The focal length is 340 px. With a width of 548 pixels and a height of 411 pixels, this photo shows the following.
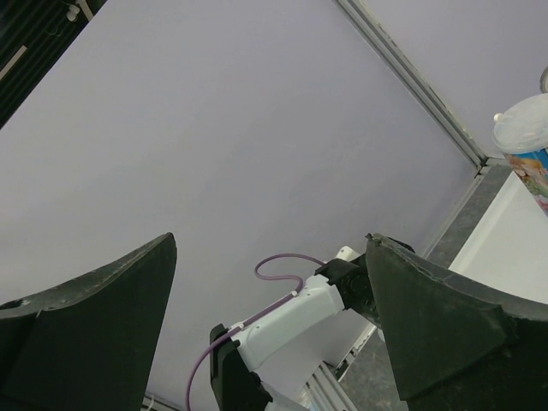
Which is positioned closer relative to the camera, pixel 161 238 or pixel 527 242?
pixel 161 238

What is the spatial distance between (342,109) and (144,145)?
47.1cm

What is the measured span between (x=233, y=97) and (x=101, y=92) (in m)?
0.27

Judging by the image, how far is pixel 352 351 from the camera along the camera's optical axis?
909 mm

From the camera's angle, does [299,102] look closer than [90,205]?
No

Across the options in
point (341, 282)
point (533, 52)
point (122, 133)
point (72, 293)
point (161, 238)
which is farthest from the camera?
point (122, 133)

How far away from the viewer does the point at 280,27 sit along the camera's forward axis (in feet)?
2.43

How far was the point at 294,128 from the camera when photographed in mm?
792

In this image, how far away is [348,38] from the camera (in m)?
0.79

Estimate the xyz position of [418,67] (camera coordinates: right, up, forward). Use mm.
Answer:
(354, 341, 812)

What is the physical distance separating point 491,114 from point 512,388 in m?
0.88

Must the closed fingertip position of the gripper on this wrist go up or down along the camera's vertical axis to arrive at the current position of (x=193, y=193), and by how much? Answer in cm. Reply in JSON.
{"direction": "up", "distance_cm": 4.7}

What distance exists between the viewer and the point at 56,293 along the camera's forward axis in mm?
86

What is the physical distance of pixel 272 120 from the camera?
0.77 meters

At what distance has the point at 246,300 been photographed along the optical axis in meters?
0.83

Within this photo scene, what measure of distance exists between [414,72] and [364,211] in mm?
370

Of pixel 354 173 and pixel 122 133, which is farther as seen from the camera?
pixel 354 173

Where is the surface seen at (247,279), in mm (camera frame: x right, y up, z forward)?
(-66, -180, 825)

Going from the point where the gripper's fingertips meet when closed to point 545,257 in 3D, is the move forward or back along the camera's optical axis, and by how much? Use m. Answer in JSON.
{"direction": "forward", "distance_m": 0.210}

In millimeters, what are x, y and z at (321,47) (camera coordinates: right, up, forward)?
(111, 371, 776)

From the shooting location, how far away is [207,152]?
2.447 ft

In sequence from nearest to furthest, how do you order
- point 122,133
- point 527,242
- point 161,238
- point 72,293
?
point 72,293 → point 161,238 → point 527,242 → point 122,133

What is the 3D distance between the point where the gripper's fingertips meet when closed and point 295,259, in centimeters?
71.5

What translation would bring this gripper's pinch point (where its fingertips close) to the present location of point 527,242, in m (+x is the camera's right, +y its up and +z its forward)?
(0.295, -0.025, 0.233)

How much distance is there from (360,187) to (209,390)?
25.28 inches

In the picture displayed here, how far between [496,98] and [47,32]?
9.840ft

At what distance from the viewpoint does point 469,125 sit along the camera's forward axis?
0.87 metres
